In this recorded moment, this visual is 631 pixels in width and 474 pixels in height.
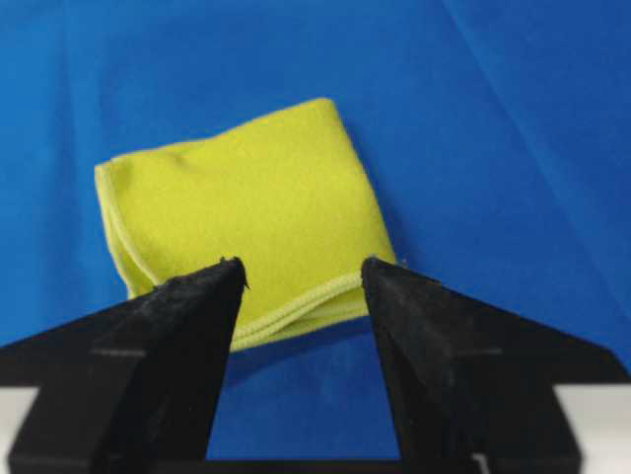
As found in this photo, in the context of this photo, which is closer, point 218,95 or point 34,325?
point 34,325

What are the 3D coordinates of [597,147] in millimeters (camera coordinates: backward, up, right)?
(-388, 60, 174)

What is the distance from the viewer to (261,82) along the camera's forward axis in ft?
1.48

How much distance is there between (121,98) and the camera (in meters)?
0.46

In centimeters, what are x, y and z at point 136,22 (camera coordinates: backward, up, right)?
(-50.6, 17.7, -13.8)

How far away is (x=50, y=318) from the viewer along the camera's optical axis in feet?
1.15

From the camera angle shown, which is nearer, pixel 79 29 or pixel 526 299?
pixel 526 299

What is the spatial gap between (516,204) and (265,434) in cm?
19.1

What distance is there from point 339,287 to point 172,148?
0.16 m

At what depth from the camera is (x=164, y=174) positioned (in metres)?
0.38

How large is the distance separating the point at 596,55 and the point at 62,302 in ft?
1.24

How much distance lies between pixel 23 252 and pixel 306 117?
18.8 centimetres

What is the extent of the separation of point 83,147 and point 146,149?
0.04m

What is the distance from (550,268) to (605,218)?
4.8 centimetres

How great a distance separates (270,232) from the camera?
0.35 m

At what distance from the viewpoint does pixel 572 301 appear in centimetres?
33.0

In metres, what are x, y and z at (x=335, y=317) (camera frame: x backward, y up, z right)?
(-0.324, -0.036, 0.012)

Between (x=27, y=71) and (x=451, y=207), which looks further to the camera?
(x=27, y=71)

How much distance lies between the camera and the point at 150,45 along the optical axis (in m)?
0.49

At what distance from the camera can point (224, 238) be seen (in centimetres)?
35.3

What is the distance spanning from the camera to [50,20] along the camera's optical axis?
1.701ft
